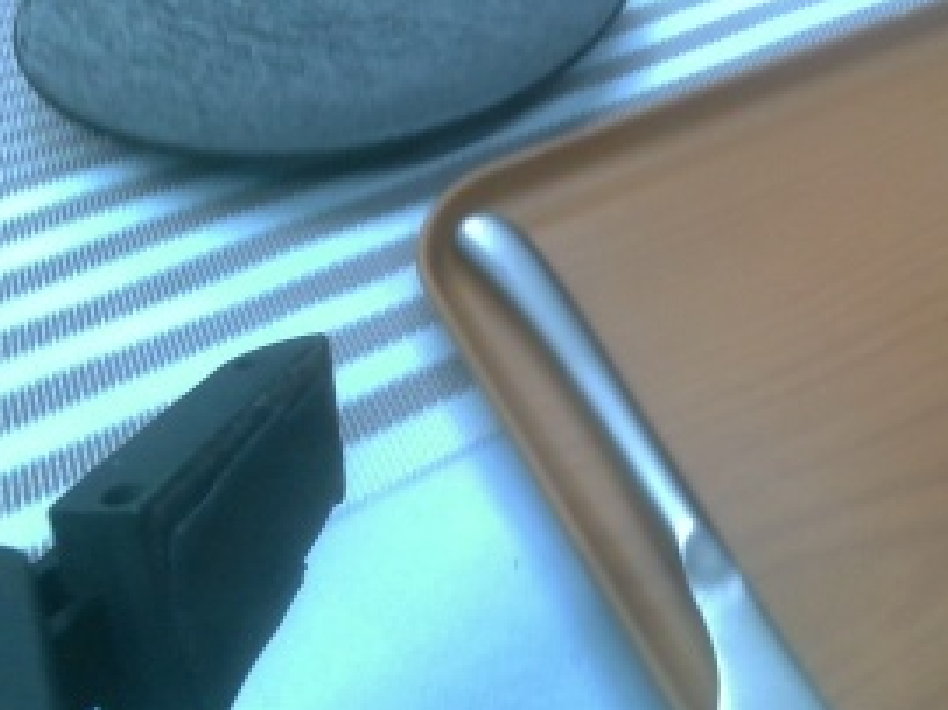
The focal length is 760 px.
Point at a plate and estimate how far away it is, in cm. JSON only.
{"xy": [320, 8], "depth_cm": 27.3}
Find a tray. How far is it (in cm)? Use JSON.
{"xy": [893, 218], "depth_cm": 21.7}
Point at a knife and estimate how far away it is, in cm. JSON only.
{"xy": [582, 375], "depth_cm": 18.1}
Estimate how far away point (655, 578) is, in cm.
15.5
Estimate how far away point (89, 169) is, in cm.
23.3
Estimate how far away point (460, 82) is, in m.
0.235
